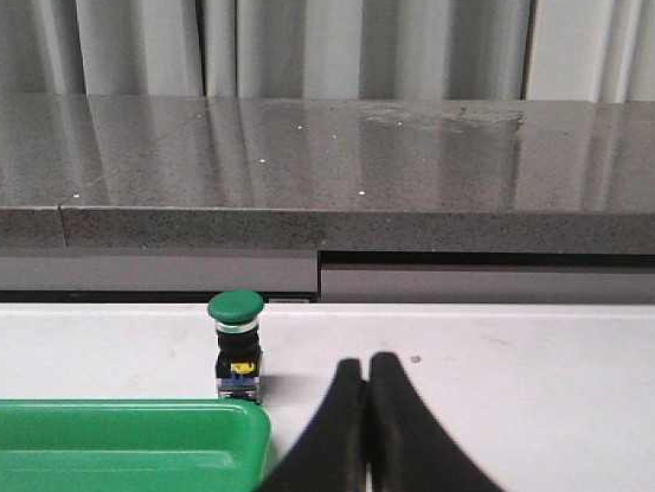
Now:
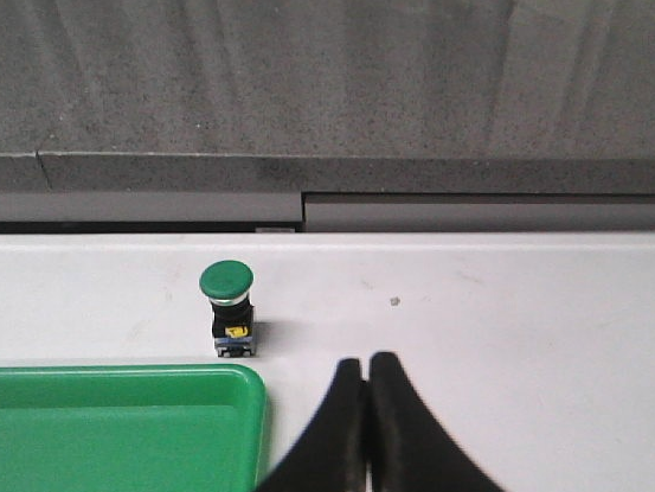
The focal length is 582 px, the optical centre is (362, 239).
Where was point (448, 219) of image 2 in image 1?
[469, 288]
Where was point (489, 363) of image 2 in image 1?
[526, 415]
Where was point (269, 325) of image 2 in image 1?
[277, 379]
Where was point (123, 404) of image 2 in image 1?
[108, 448]
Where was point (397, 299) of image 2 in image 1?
[418, 357]
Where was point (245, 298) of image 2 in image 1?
[255, 327]
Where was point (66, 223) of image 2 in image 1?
[76, 291]
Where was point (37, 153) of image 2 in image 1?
[59, 207]
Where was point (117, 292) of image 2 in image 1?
[118, 348]
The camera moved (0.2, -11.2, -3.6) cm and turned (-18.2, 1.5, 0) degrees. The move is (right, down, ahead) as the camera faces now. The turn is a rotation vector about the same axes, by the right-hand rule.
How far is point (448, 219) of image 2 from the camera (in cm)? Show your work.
In image 1: (469, 288)
Lens distortion: small
Without the rotation = (469, 288) rotated by (18.2, -1.5, 0) degrees = (456, 101)
Shift in y = 101 - 219 = -118 px
Pixels from centre = 101 - 239 = -138 px
Depth = (focal length * move down - pixels from centre * move ahead) / shift = (582 * (-11.2) - (-138) * (-3.6)) / (-118) = (-6518.4 - 496.8) / (-118) = -7015.2 / (-118) = 59.5 cm
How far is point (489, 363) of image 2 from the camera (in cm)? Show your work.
In image 1: (526, 415)
Lens distortion: small
Without the rotation = (526, 415) rotated by (18.2, -1.5, 0) degrees = (503, 225)
Shift in y = 225 - 363 = -138 px
Pixels from centre = 225 - 239 = -14 px
Depth = (focal length * move down - pixels from centre * move ahead) / shift = (582 * (-11.2) - (-14) * (-3.6)) / (-138) = (-6518.4 - 50.4) / (-138) = -6568.8 / (-138) = 47.6 cm
